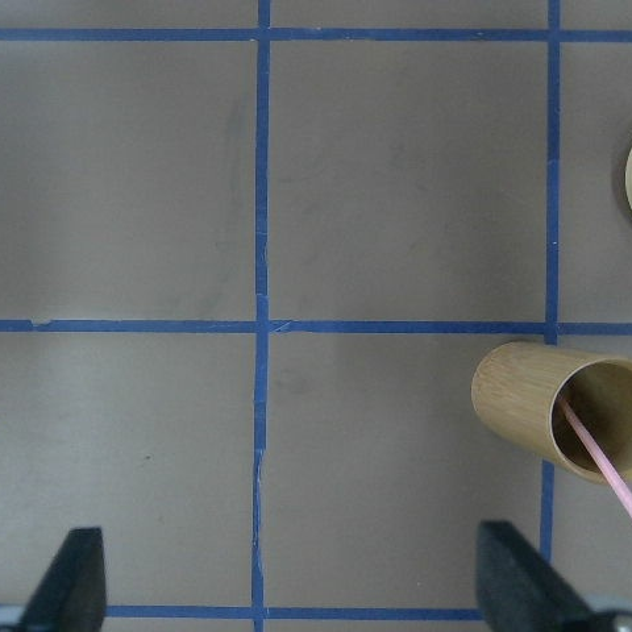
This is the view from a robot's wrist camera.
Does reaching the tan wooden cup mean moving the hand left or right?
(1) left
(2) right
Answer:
(2) right
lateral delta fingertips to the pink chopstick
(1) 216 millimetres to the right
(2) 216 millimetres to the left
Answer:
(1) 216 millimetres to the right
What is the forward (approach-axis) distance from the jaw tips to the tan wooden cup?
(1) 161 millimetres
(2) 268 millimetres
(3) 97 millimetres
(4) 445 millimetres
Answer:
(2) 268 millimetres
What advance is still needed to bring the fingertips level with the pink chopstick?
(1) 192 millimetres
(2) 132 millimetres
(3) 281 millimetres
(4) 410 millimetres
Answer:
(1) 192 millimetres
